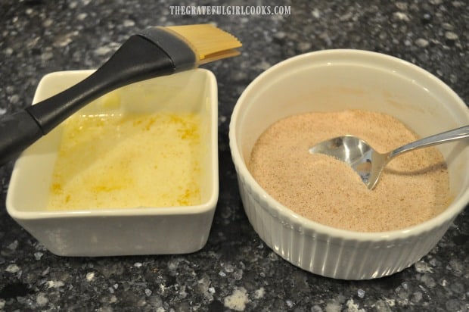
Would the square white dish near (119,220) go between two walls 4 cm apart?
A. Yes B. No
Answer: B
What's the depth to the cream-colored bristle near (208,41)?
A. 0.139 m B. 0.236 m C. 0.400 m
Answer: C
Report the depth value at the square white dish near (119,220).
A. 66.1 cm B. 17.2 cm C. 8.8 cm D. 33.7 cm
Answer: D
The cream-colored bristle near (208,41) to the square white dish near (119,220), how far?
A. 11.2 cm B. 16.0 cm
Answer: A
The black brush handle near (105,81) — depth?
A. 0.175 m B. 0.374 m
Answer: B
